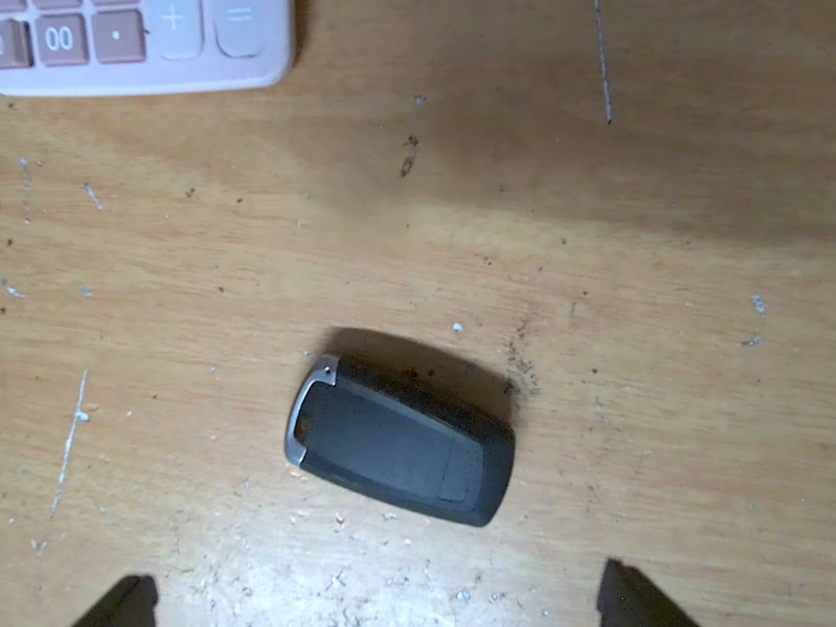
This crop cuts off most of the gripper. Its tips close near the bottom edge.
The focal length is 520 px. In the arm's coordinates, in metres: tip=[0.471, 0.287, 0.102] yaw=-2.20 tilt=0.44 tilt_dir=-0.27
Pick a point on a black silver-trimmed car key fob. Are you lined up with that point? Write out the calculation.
Black silver-trimmed car key fob: at (421, 451)
Where the gripper would land: (405, 459)
Gap right in the image: about 0.005 m
Gap up in the image: about 0.003 m
Image right, in the arm's axes = (cos(yaw), sin(yaw)) = (cos(-2.20), sin(-2.20)) = (-0.589, -0.808)
Image up, in the arm's axes = (-sin(yaw), cos(yaw)) = (0.808, -0.589)
Move = gap right * image right + gap up * image up = 0.005 * (-0.589, -0.808) + 0.003 * (0.808, -0.589) = (-0.001, -0.006) m
New position = tip + move = (0.471, 0.287) + (-0.001, -0.006) = (0.470, 0.281) m
Distance to move = sqrt((-0.001)^2 + (-0.006)^2) = 0.006 m
Lined up (within 0.02 m)? 0.006 < 0.02, so yes
